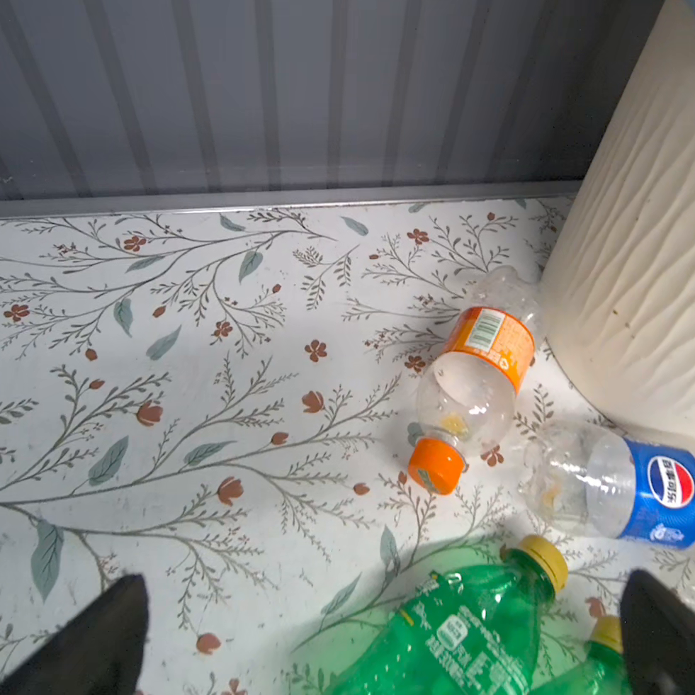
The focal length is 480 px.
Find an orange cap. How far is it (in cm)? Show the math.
Pixel: (435, 462)
Edge pixels: (412, 453), (459, 477)
Apparent size = √((459 - 412)² + (477 - 453)²) = 53 px
Physical size ≈ 2.9 cm
Depth = focal length · physical size / apparent size = 480 · 2.9 / 53 = 26.3 cm
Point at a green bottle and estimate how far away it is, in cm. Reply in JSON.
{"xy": [435, 689], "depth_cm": 21.6}
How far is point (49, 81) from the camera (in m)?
0.358
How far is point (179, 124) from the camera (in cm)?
40.4
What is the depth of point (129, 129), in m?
0.398
